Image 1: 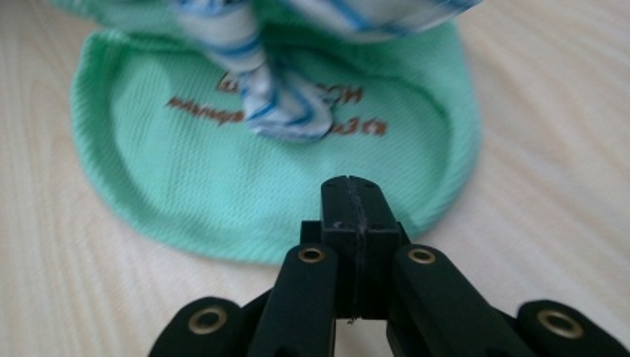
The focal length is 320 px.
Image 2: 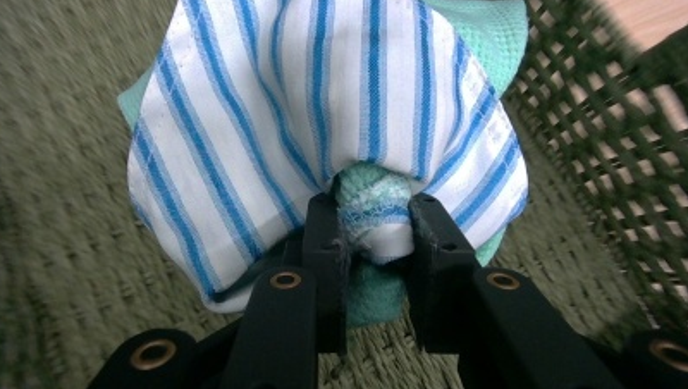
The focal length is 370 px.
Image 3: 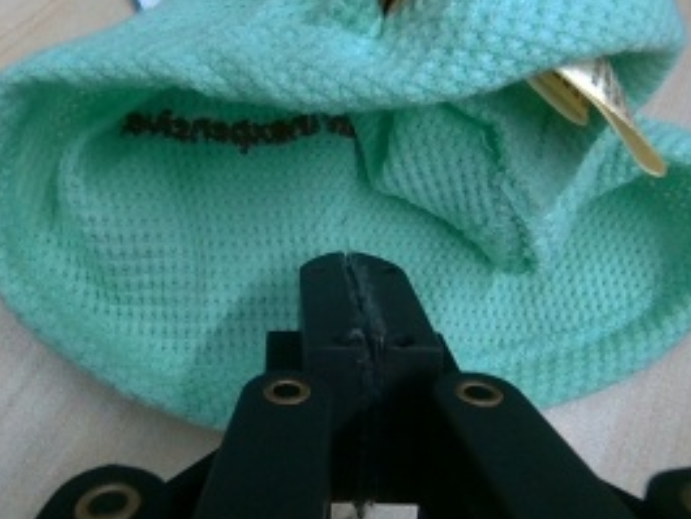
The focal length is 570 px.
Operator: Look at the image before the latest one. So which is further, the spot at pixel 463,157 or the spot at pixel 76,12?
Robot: I think the spot at pixel 76,12.
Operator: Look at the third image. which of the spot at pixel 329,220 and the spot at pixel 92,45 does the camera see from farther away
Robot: It would be the spot at pixel 329,220.
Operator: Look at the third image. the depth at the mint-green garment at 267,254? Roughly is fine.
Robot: The camera is 11 cm from the mint-green garment at 267,254.
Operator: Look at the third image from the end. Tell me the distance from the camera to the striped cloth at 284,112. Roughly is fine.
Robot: Estimated at 13 cm.
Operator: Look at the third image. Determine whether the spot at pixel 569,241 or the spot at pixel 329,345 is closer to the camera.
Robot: The closer one is the spot at pixel 329,345.
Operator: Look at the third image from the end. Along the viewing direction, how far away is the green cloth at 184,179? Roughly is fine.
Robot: The green cloth at 184,179 sits about 14 cm away.
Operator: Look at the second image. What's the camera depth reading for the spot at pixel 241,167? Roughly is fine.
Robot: Around 11 cm.
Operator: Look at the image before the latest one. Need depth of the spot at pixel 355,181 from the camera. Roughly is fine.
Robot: It's roughly 9 cm from the lens.
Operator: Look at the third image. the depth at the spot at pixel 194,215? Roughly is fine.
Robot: Close to 11 cm.
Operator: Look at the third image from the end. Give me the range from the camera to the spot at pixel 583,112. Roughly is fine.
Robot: About 13 cm from the camera.
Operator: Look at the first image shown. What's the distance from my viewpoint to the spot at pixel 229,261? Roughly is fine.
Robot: Its depth is about 12 cm.
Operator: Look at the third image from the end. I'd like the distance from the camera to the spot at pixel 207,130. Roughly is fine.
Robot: About 15 cm.
